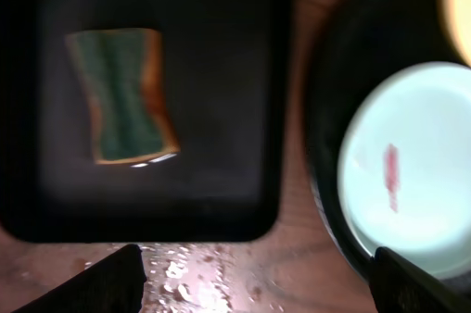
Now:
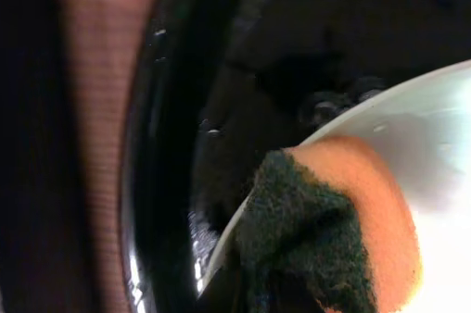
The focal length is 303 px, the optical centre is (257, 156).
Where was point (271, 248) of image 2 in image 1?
moved
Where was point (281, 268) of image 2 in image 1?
on the gripper
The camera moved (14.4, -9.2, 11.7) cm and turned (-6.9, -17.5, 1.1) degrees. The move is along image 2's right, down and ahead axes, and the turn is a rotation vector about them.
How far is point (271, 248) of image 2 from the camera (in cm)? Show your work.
Same point in image 1: it moved, so can't triangulate
Depth ≈ 7.8 cm
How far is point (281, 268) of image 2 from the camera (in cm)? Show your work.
Same point in image 1: it moves with the camera, so can't triangulate
Depth ≈ 7.5 cm
